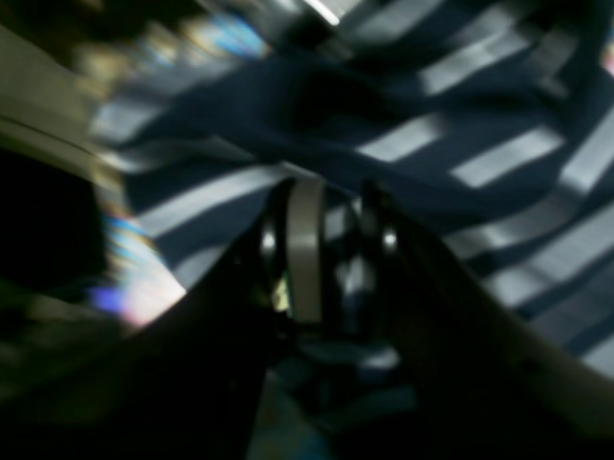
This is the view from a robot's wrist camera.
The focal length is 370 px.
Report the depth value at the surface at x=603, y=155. 16.1 centimeters, roughly.
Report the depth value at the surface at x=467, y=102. 16.8 centimeters, roughly.
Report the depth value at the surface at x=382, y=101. 17.2 centimeters, roughly.
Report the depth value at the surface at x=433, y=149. 17.0 centimeters, roughly.
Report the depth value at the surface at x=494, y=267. 16.4 centimeters, roughly.
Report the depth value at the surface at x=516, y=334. 5.9 centimeters, roughly.
